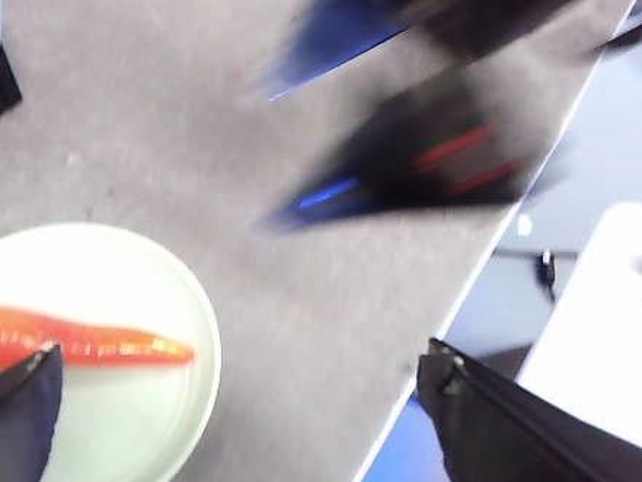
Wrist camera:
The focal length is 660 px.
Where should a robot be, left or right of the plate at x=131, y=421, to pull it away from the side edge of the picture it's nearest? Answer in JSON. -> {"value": "right"}
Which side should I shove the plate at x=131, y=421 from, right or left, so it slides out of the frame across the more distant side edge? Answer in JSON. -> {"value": "left"}
